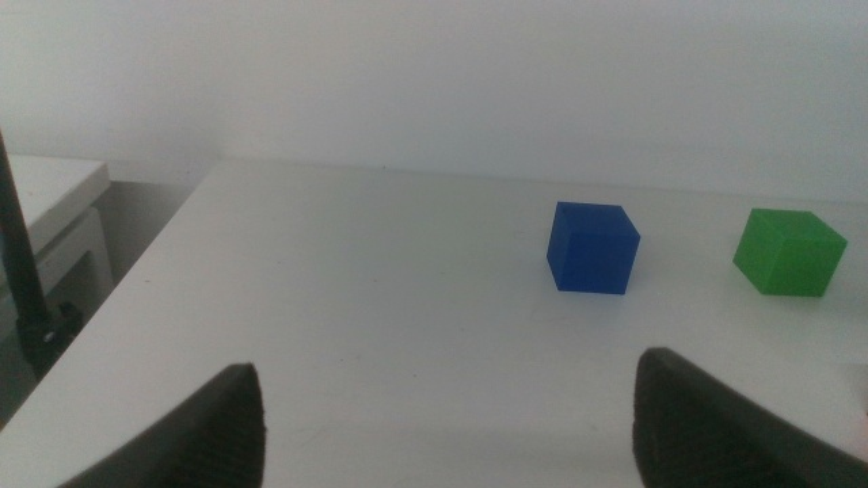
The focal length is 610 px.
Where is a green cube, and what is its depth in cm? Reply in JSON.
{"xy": [791, 246], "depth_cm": 45.4}
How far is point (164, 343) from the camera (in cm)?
38.6
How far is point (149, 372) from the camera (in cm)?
36.2
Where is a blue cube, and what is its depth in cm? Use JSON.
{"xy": [594, 236], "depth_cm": 43.8}
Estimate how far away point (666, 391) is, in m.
0.10
